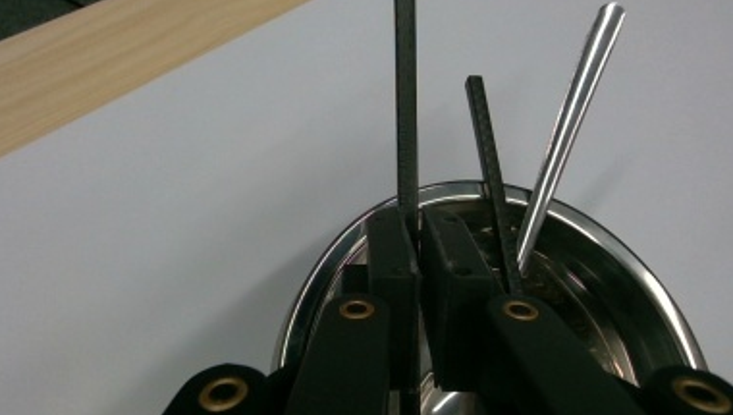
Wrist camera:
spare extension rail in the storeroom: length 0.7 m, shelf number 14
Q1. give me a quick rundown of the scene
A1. A black gripper is reaching over a shiny metal bowl on a pale surface. A silver rod and thin black sticks rise up around the bowl and gripper. There's a strip of light wood in the upper left corner.

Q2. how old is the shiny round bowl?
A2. Can't tell from a photo.

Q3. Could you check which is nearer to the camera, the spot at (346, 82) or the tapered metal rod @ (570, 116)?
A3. tapered metal rod @ (570, 116)

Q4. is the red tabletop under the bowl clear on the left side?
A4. The tabletop's white, not red, but yes, clear.

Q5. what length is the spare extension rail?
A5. The spare extension rail is 0.7 m long.

